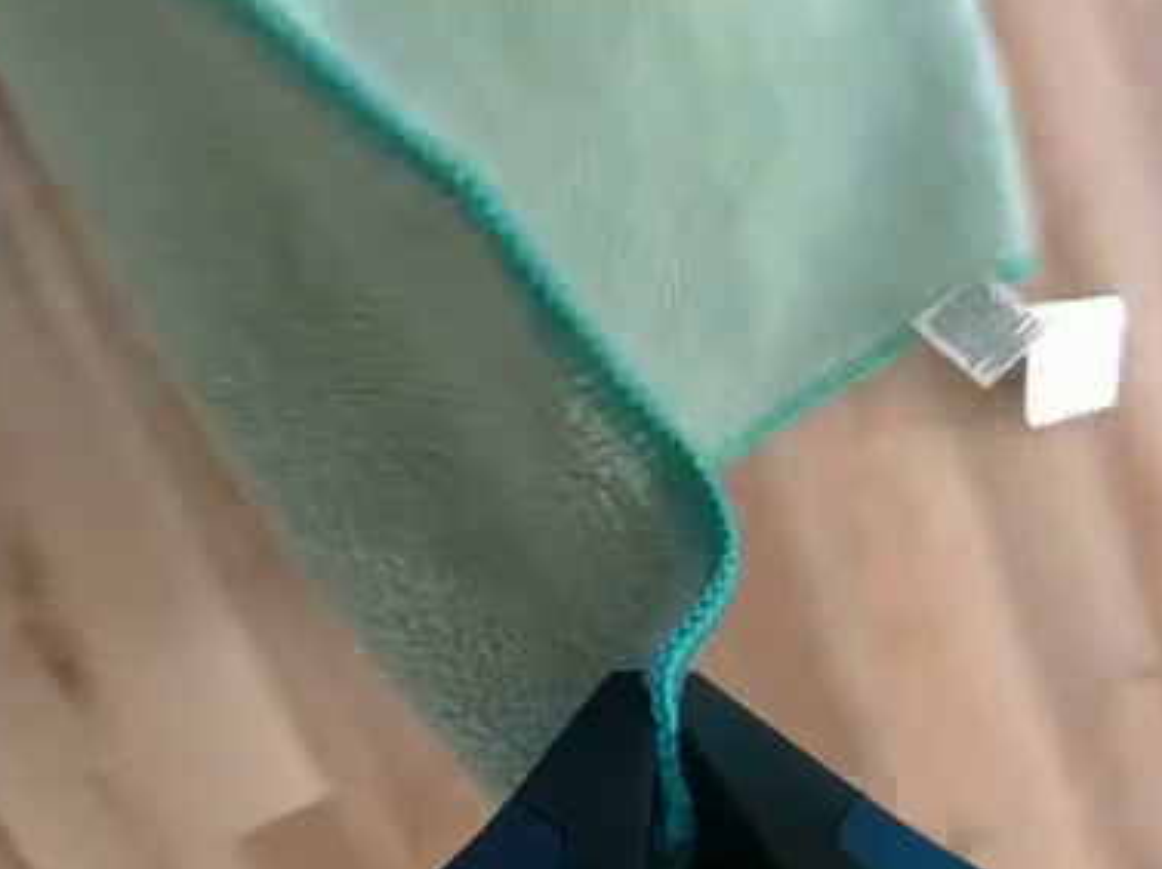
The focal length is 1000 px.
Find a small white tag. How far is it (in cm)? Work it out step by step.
Location: (978, 325)
Opposite edges: (950, 357), (1013, 294)
Size in the image = √((1013 − 950)² + (357 − 294)²) = 89 px
True size ≈ 2.8 cm
Depth = focal length × true size / size in the image = 1000 × 2.8 / 89 = 31.5 cm
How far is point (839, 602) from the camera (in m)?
0.320
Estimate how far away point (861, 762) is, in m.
0.331
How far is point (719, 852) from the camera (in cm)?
7.7
